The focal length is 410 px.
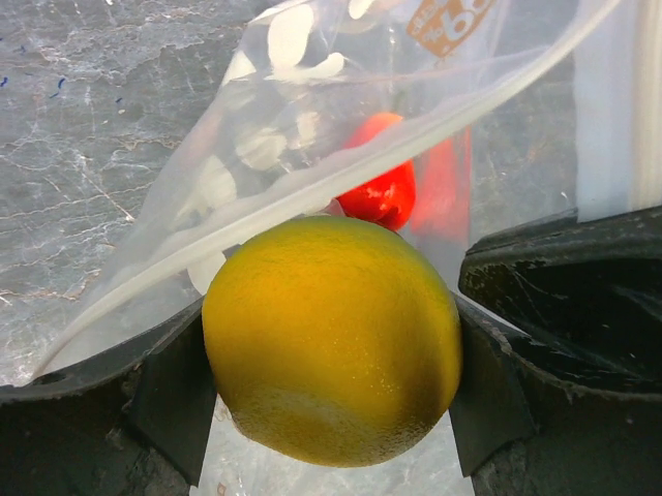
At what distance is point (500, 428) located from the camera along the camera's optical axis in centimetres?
8.7

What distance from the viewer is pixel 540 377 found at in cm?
7.3

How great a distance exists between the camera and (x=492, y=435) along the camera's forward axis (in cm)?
9.1

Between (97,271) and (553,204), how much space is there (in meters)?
0.41

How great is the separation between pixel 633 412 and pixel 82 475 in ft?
0.26

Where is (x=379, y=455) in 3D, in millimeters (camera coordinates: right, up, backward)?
(10, -52, -100)

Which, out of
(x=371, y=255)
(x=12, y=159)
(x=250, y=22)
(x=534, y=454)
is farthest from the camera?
(x=250, y=22)

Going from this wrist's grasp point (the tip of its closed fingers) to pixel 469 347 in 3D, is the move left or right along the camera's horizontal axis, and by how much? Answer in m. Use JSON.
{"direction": "right", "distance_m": 0.037}

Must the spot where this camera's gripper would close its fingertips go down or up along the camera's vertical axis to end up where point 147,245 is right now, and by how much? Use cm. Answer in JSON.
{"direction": "up", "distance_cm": 2.0}

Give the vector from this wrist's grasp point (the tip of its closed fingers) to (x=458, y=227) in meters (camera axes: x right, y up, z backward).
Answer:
(0.108, 0.036, -0.203)

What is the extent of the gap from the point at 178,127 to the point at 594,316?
0.26 meters

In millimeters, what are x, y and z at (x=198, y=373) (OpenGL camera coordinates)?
(-38, -34, -109)

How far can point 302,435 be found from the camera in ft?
0.32

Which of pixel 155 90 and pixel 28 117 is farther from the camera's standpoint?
pixel 155 90

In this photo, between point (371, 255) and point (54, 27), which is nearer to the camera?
point (371, 255)

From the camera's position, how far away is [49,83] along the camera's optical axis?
9.41 inches

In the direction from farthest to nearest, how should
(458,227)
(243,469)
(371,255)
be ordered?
(458,227)
(243,469)
(371,255)

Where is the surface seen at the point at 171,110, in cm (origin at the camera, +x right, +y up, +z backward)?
(-11.0, 9.1, -26.6)

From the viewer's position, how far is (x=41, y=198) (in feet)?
0.75

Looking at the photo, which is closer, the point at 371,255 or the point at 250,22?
the point at 371,255

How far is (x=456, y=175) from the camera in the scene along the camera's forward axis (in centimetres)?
36.0

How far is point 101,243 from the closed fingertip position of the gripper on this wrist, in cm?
16.7

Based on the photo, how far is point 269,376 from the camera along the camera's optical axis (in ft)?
0.31

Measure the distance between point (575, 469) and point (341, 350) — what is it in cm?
4.8

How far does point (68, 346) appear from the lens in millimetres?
226
